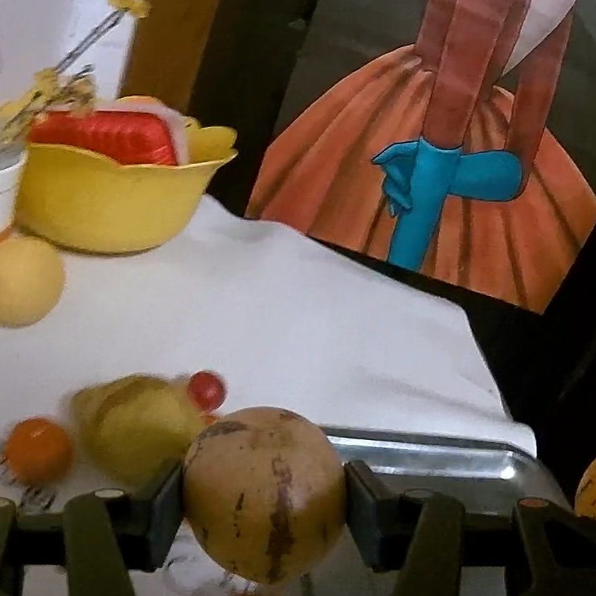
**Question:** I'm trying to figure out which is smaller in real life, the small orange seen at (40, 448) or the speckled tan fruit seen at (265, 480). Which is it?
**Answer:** The small orange

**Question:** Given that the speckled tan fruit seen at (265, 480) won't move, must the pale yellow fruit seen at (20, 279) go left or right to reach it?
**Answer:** Right

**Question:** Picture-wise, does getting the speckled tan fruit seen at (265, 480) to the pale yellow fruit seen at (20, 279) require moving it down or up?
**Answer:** Up

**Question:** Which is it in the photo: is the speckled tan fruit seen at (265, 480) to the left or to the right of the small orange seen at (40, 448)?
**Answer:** Right

